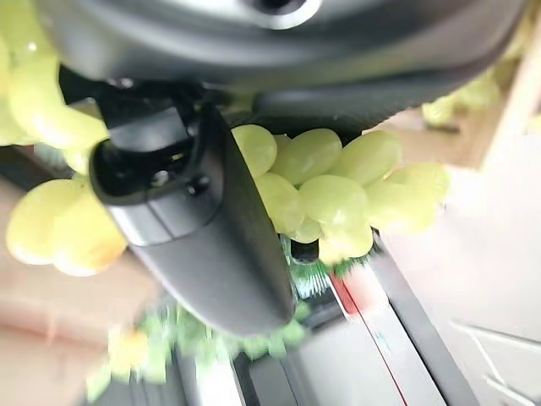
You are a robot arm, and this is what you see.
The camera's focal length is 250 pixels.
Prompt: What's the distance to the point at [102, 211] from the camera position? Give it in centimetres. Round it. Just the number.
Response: 7

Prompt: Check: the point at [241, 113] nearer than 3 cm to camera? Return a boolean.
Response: false

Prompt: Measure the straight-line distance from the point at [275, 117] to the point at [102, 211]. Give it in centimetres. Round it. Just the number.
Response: 6

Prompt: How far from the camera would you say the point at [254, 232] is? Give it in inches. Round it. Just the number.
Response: 3

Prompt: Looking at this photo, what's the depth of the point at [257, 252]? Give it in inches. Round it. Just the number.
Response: 3

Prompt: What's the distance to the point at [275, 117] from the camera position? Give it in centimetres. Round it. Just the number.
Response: 8

